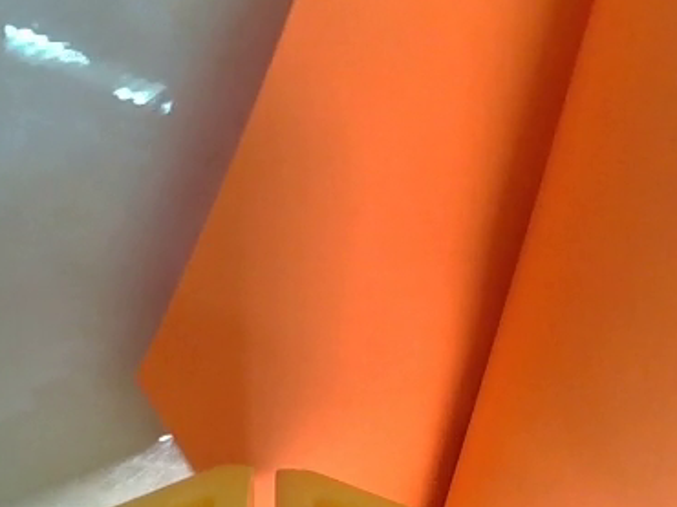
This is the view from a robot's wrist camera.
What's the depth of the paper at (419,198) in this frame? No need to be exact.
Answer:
10 centimeters.
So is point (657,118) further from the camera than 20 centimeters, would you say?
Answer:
Nope.
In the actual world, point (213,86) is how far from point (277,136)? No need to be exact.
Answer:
1 centimeter.
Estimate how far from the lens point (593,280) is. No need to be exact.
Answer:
11 centimeters.
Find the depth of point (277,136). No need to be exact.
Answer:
9 centimeters.
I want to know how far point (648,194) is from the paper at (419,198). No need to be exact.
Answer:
3 centimeters.
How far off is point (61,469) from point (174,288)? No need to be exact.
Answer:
3 centimeters.
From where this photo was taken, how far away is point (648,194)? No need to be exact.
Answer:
10 centimeters.
